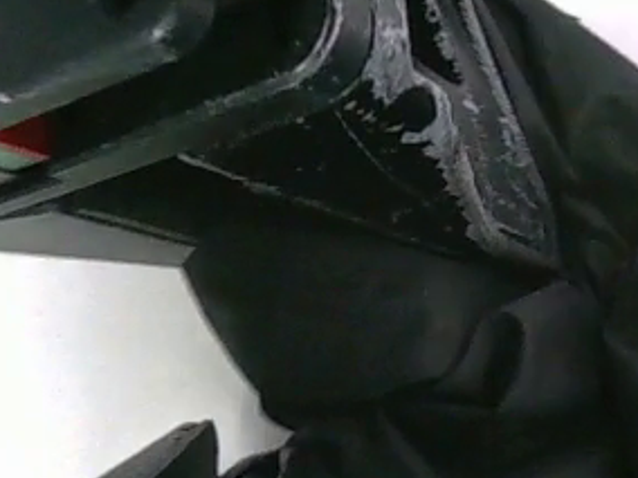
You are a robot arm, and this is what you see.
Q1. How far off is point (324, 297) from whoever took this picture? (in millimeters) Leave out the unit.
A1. 113

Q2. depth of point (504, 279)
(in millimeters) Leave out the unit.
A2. 126

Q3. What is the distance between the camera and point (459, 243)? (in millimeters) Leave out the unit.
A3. 118

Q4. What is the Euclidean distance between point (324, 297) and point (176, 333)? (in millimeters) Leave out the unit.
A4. 61

